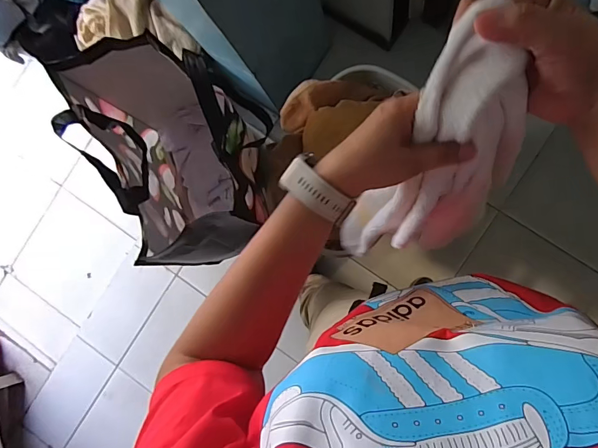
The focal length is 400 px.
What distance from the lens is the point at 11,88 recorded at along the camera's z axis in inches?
68.55

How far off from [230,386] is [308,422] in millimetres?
110

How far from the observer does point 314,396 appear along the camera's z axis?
0.778 ft

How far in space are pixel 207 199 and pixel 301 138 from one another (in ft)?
0.90

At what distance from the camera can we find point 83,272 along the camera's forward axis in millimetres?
1578

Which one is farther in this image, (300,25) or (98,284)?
(98,284)

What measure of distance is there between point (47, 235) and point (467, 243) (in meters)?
1.55

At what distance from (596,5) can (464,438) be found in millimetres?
865

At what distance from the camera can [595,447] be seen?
17.3 centimetres

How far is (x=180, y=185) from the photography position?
106.3 cm

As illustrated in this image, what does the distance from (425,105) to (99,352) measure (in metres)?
1.52

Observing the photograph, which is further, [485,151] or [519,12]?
[485,151]

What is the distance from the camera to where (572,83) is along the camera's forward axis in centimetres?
25.3

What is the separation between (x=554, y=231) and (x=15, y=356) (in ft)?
6.29

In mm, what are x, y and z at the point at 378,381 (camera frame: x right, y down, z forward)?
(50, 99, 238)

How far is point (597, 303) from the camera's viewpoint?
3.642 feet

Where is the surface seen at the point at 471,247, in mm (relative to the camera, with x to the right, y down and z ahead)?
(563, 77, 1239)

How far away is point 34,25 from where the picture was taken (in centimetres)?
127.1

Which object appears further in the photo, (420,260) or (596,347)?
(420,260)

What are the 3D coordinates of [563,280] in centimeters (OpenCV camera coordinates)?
(83.4, 18.0, 116.2)

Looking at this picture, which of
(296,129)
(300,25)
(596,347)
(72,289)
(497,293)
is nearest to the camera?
(596,347)

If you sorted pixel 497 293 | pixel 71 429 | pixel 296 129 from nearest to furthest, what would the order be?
1. pixel 497 293
2. pixel 296 129
3. pixel 71 429

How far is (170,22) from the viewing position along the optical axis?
1202mm
